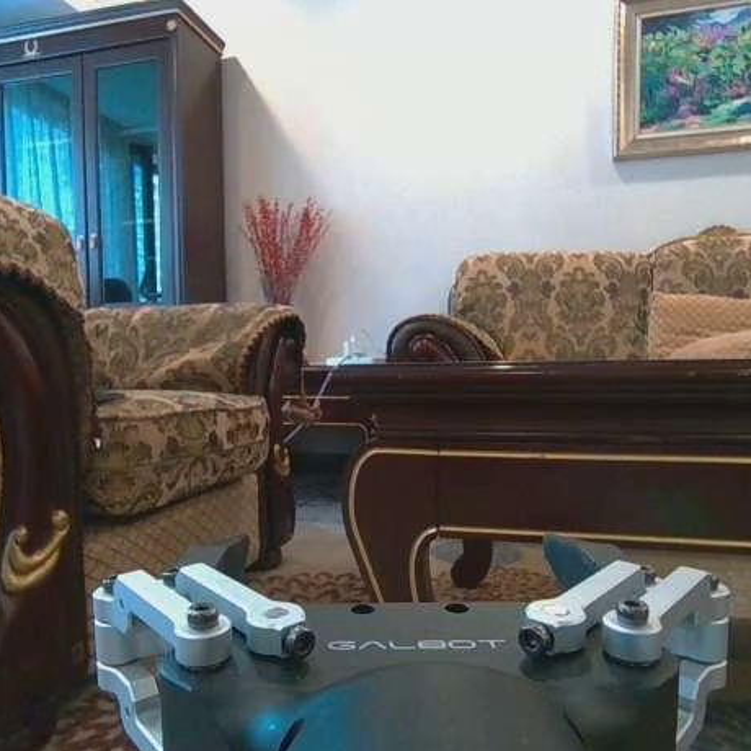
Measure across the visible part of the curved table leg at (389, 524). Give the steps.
Real size ≈ 10.9 cm
Edges: (346, 524), (435, 524)
Size in the image = 435 - 346 = 89 px
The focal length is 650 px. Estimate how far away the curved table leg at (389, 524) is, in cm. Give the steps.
Depth = focal length × real size / size in the image = 650 × 10.9 / 89 = 79.6 cm
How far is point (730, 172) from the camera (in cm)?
250.6
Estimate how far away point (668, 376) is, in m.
0.659
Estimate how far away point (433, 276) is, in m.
2.829
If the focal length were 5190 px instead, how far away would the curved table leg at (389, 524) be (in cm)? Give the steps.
Depth = focal length × real size / size in the image = 5190 × 10.9 / 89 = 635.6 cm
